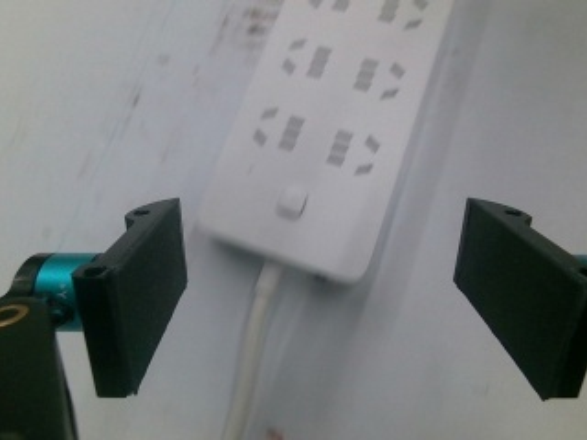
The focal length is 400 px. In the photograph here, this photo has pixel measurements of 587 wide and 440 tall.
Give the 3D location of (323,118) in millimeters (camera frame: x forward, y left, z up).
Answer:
(198, -15, 51)

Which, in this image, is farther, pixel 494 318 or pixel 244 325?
pixel 244 325

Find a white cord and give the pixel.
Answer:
(252, 358)

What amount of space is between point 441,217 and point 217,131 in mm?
134

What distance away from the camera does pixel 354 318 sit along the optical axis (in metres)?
0.203

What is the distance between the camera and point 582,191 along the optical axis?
0.209 m

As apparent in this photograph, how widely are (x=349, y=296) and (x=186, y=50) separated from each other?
179 mm

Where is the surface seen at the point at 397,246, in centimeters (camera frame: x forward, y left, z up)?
(21.0, -5.4, -1.4)

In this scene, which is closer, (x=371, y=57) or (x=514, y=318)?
(x=514, y=318)

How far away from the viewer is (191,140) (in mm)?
233

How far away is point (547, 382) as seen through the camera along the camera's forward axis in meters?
0.078

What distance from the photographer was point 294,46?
20.9cm

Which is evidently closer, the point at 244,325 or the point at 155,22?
the point at 244,325

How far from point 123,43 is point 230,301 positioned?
0.179 m

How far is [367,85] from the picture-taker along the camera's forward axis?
0.657 ft

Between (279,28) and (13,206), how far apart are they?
187 millimetres

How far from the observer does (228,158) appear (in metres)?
0.197

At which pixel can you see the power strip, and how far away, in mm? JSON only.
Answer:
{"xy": [329, 138], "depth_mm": 196}

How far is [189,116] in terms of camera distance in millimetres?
236
